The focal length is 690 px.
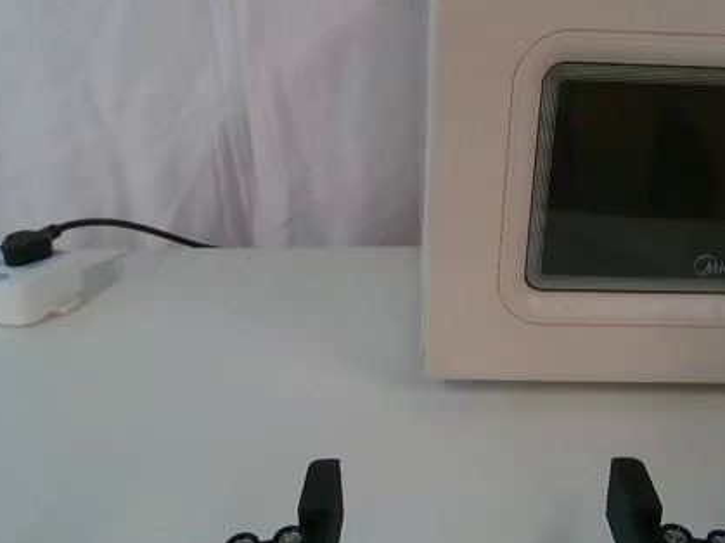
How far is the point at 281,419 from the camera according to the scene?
0.396 meters

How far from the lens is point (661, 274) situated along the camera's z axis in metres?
0.368

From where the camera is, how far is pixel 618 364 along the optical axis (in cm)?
38.8

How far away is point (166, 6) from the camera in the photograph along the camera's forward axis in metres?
0.616

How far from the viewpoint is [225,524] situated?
0.324 metres

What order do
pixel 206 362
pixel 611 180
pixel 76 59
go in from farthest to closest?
pixel 76 59, pixel 206 362, pixel 611 180

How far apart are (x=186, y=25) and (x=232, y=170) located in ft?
0.449

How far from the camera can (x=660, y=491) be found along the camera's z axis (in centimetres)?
32.2

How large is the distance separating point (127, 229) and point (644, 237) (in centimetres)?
50.3

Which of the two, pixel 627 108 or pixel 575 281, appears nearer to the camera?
pixel 627 108

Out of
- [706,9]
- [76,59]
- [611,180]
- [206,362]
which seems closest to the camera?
[706,9]

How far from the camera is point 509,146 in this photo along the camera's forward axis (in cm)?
33.9

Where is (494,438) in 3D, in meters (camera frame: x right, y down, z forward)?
(0.071, 0.090, 0.369)

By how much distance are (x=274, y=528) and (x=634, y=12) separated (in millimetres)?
291

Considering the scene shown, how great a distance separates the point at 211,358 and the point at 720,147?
331mm

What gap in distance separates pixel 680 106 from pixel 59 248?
1.540 ft

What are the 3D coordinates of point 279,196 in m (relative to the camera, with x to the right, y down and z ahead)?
(-0.080, -0.074, 0.680)

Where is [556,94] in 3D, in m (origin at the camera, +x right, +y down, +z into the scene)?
(0.095, -0.088, 0.328)

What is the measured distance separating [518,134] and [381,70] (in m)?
0.323

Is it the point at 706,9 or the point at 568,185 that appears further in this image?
the point at 568,185

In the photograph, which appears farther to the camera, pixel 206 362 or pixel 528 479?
pixel 206 362

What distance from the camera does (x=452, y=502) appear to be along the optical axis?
0.328 metres

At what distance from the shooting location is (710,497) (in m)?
0.320
